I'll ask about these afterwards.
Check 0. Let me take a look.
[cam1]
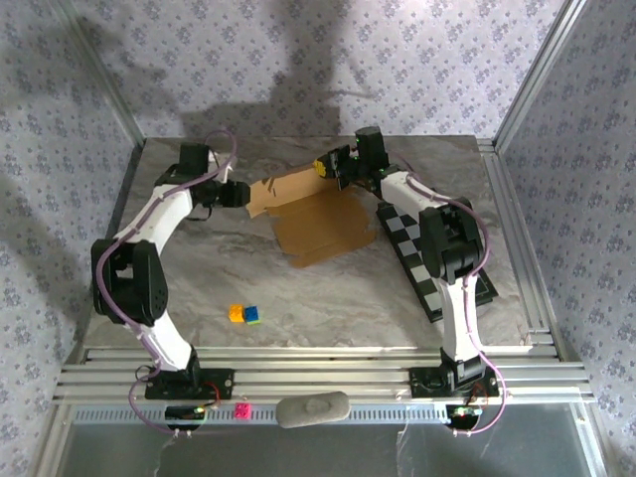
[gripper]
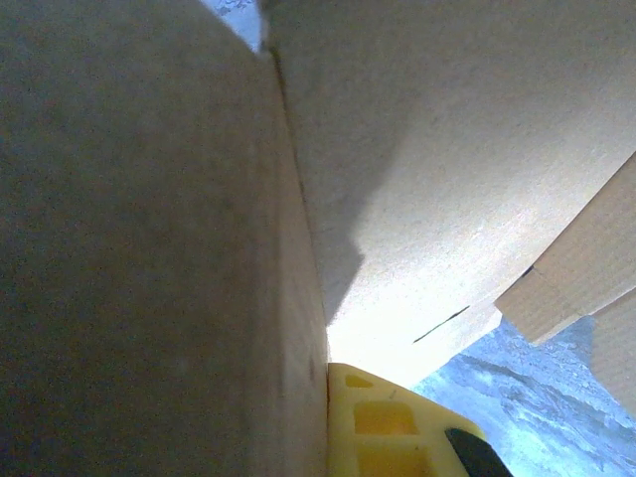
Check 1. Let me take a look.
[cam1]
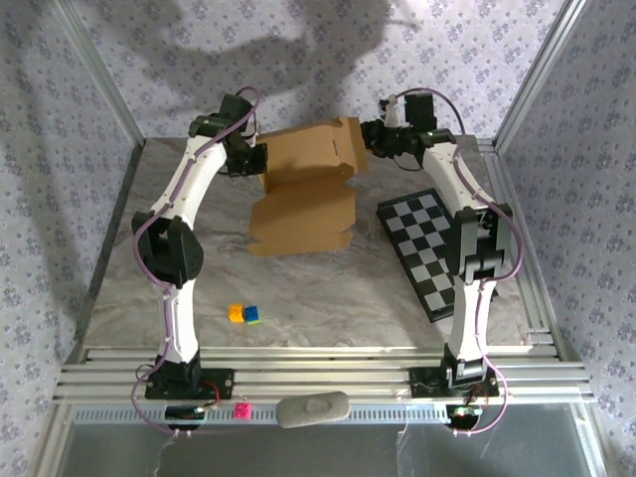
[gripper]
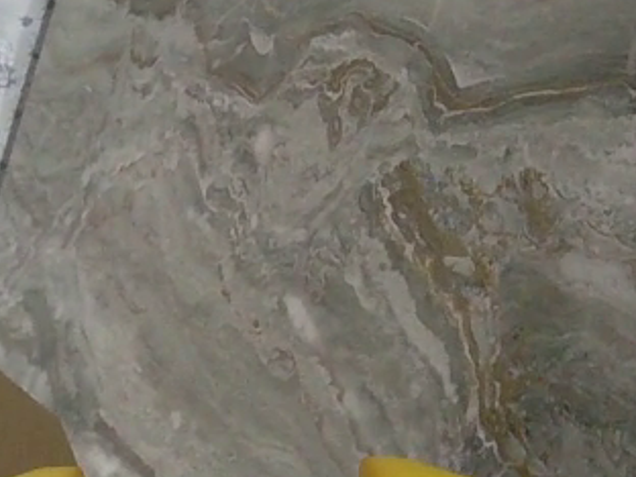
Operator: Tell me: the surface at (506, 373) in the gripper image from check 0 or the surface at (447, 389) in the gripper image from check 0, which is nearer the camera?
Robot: The surface at (506, 373) in the gripper image from check 0.
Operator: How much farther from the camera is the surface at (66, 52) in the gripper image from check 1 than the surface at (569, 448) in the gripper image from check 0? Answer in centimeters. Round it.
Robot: 39 cm.
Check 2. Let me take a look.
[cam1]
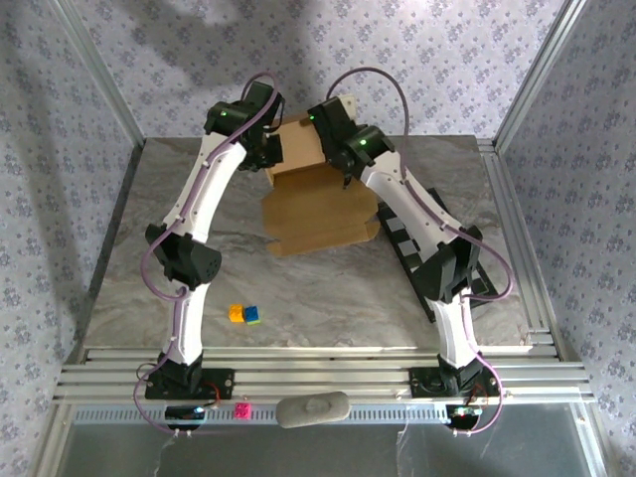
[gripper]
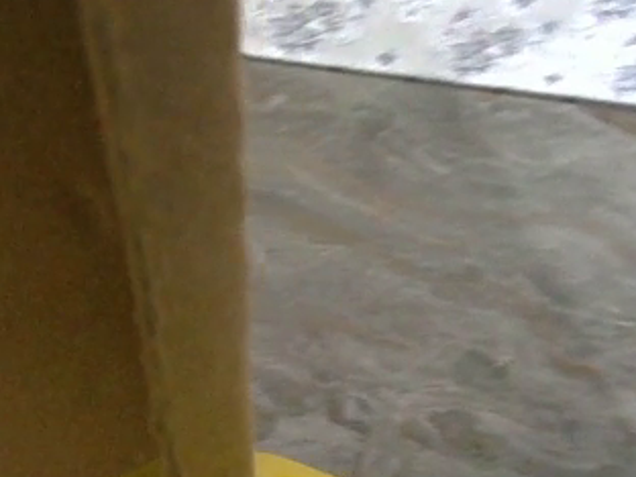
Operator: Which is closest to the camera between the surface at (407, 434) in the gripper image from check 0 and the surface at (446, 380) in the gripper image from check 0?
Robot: The surface at (407, 434) in the gripper image from check 0.
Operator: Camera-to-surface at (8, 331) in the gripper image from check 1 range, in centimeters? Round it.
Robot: 65 cm.
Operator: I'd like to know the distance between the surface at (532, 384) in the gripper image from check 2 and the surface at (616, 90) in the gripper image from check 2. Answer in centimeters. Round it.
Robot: 22 cm.
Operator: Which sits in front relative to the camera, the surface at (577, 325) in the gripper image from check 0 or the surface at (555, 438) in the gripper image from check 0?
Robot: The surface at (577, 325) in the gripper image from check 0.
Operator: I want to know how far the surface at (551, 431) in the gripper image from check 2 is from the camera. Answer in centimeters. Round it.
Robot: 45 cm.
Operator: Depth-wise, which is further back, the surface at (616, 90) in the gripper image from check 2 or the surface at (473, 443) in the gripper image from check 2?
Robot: The surface at (616, 90) in the gripper image from check 2.
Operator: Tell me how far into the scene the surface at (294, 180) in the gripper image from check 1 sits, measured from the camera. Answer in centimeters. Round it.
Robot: 44 cm.
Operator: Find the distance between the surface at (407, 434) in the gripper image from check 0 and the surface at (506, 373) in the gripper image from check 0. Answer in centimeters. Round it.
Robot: 31 cm.
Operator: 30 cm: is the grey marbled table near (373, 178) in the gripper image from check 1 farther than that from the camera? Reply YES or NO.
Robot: YES.
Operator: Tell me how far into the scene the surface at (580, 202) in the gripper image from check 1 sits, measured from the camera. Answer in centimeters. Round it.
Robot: 33 cm.
